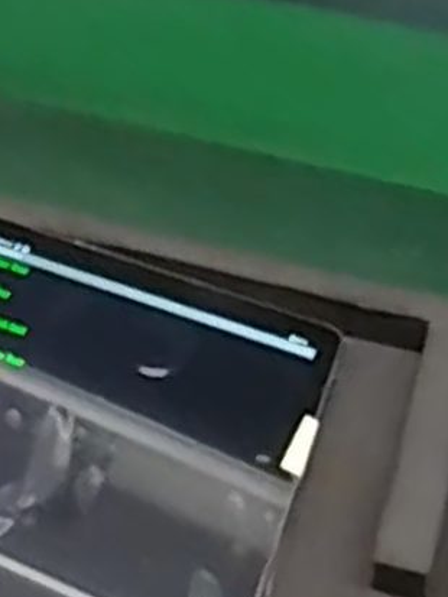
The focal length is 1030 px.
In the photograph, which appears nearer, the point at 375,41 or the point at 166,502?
the point at 166,502

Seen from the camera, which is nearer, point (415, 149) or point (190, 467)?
point (190, 467)

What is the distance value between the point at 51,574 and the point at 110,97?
0.272 meters

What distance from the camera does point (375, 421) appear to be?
0.418 m

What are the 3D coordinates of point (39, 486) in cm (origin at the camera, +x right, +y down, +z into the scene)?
(-6.6, 6.6, 39.1)

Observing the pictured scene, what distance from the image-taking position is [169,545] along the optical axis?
38.3 centimetres

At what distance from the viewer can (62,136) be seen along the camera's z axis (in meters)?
0.540

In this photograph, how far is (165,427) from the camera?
409 millimetres

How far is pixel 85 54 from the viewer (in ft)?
1.884

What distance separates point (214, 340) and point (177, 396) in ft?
0.098

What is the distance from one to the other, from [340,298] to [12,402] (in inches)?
5.38

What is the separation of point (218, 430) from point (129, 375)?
0.143ft

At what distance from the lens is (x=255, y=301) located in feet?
1.449

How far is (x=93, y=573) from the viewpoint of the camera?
1.235 ft

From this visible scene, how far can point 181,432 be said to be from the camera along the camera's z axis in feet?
1.337

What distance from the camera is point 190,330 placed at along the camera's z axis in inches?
17.22

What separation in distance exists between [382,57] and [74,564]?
1.040 ft

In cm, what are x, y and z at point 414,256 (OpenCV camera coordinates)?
(8.9, -2.0, 48.0)

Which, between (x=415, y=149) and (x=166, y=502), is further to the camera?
(x=415, y=149)

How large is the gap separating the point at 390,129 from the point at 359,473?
0.670 feet

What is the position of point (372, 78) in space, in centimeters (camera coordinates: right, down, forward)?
(8.0, -11.9, 54.8)
